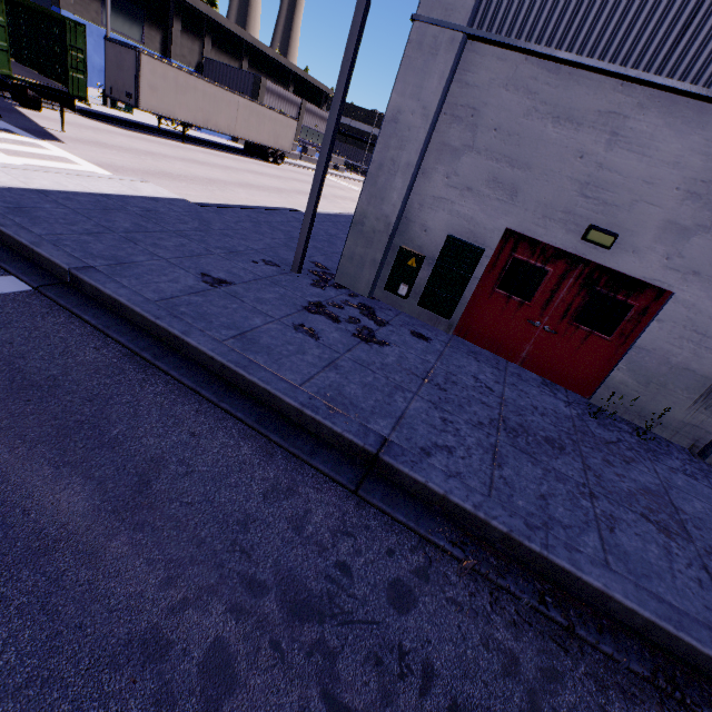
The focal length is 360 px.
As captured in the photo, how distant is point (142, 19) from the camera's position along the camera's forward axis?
3288 cm

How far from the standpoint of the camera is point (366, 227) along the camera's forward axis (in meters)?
7.64

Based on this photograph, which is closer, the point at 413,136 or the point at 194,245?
the point at 413,136

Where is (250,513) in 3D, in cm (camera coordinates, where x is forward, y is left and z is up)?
(310, 92, -137)

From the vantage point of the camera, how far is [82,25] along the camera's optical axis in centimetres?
1142

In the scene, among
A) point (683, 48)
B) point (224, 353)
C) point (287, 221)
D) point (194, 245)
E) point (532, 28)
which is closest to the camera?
point (224, 353)

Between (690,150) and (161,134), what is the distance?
28.3 metres

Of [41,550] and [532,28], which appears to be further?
[532,28]

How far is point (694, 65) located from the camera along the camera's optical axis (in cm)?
514

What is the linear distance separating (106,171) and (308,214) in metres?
8.37

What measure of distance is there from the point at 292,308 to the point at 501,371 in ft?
13.8

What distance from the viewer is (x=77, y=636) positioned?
6.88ft

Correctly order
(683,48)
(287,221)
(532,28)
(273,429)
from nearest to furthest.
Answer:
(273,429) < (683,48) < (532,28) < (287,221)

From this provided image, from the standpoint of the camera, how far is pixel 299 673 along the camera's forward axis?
2285mm

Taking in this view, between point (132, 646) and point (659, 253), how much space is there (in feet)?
27.1

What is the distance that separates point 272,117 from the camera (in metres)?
29.0

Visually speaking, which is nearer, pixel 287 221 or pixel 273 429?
pixel 273 429

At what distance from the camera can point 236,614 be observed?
2.44 metres

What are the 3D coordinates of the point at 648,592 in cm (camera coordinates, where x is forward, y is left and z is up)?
(340, -279, -226)

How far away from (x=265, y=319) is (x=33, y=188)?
19.9ft

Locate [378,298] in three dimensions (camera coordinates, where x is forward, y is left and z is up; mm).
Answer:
(8281, -531, 1333)

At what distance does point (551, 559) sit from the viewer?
3.40 m

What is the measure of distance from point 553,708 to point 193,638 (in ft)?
8.54
